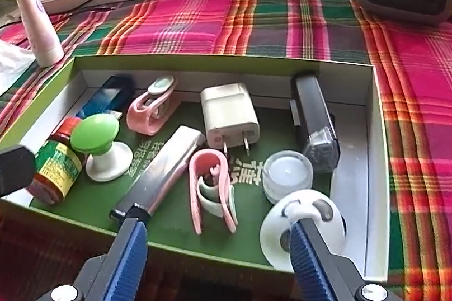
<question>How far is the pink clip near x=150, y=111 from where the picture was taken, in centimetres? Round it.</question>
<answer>Roughly 23 cm</answer>
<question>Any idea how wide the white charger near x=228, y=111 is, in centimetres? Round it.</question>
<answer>Roughly 3 cm</answer>
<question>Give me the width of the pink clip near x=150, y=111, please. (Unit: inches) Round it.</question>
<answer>Roughly 1 in</answer>
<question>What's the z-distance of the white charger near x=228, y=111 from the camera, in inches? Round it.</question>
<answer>Roughly 9 in</answer>
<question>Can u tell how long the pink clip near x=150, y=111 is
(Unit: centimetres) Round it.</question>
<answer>Roughly 4 cm</answer>
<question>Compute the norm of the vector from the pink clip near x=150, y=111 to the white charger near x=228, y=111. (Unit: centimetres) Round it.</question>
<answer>Roughly 5 cm</answer>
